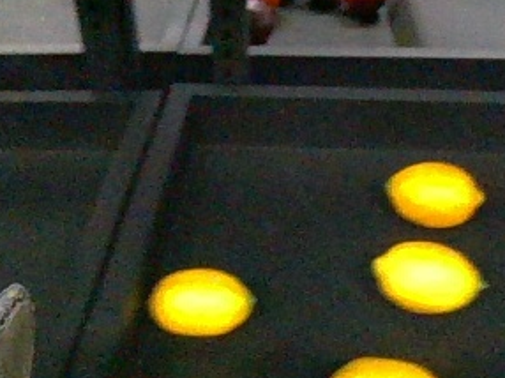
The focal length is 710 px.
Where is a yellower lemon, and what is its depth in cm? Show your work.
Location: (198, 301)
Edge pixels: (149, 302), (253, 302)
Apparent size = 253 - 149 = 104 px
Actual size ≈ 9.1 cm
Depth = focal length × actual size / apparent size = 710 × 9.1 / 104 = 62.1 cm
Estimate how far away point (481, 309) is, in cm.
62.8
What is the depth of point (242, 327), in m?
0.62
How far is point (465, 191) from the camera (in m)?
0.71
